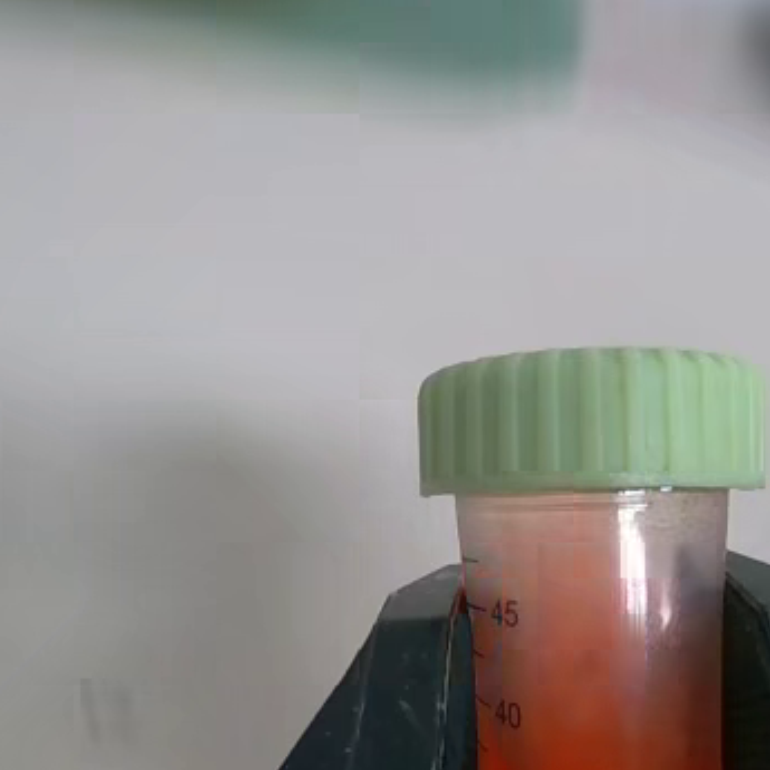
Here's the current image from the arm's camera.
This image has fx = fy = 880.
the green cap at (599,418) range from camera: 7.6cm
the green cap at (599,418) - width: 1.2cm
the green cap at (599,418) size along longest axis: 3.3cm
